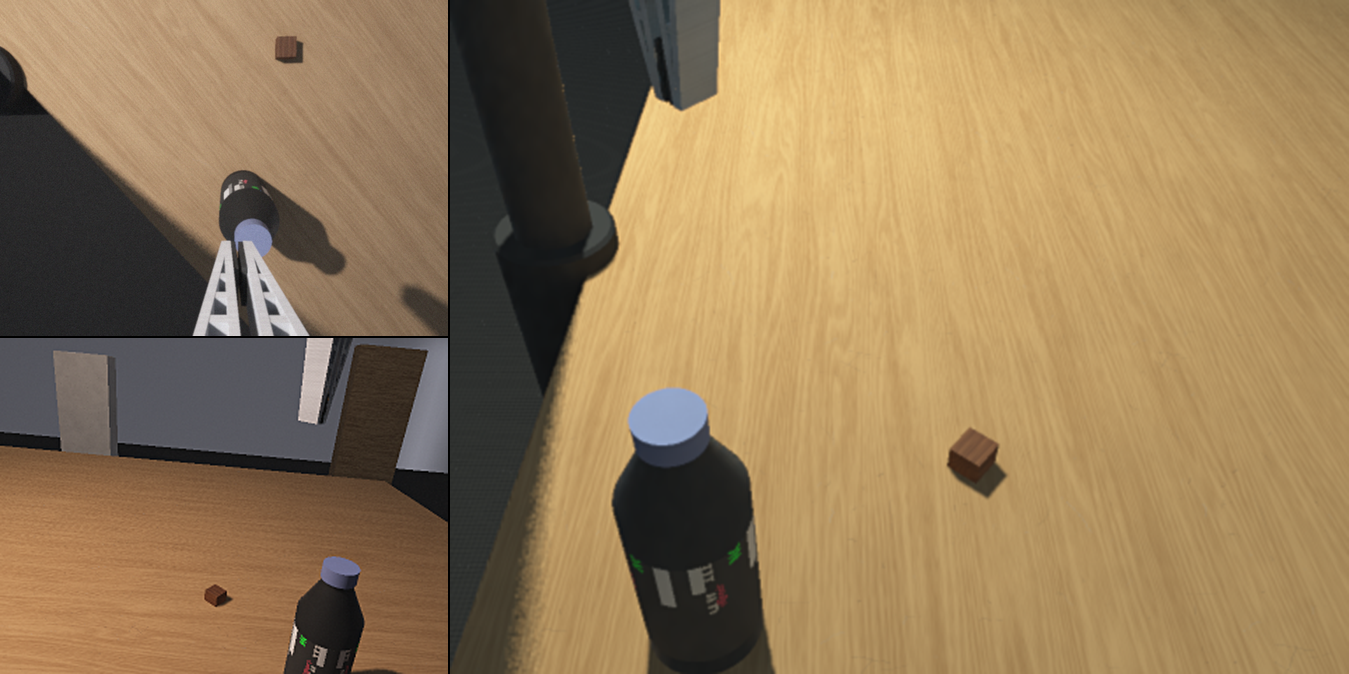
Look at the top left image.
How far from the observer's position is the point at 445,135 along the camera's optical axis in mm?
397

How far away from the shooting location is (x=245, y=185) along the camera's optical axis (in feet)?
1.057

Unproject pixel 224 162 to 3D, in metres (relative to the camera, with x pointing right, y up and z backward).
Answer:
(0.000, 0.008, -0.405)

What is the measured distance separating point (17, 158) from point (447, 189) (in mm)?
1251

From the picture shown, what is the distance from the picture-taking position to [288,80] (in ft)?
1.267

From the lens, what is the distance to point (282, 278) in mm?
434

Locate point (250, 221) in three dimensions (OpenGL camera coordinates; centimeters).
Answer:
(2.2, -4.4, -26.2)

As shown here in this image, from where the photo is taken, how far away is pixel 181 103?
0.392 meters

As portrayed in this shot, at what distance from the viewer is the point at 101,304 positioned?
48.05 inches

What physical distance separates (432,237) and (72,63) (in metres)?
0.510

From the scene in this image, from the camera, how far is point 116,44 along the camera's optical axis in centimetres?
37.9

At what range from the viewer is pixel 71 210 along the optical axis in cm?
115.1

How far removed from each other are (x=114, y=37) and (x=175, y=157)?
0.162 metres

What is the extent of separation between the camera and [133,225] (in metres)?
1.160

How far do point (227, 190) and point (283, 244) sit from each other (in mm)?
141

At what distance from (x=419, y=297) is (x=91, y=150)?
0.480 meters

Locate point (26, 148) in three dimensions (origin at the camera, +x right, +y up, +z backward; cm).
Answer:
(-70.7, 7.2, -111.0)
